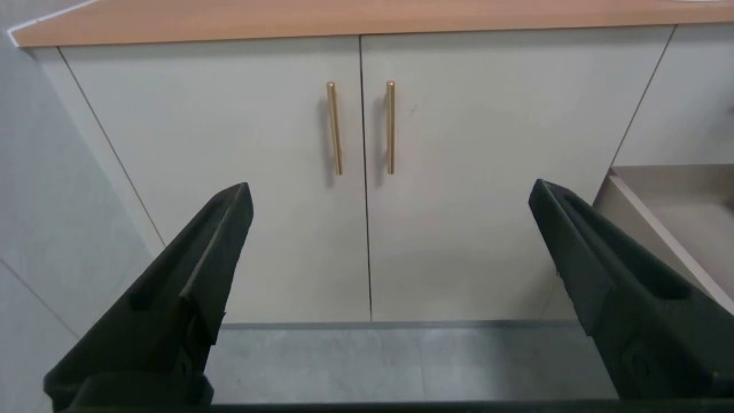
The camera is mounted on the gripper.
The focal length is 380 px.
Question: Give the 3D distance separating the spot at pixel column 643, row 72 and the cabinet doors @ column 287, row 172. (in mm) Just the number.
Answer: 523

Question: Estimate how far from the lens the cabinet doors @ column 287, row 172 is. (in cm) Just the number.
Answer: 59.7

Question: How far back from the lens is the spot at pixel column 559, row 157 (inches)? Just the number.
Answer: 22.6

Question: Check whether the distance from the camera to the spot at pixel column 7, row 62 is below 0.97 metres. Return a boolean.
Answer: True

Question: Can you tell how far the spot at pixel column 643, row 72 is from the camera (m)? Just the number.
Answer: 0.486

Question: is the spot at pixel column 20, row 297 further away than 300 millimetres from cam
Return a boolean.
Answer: True

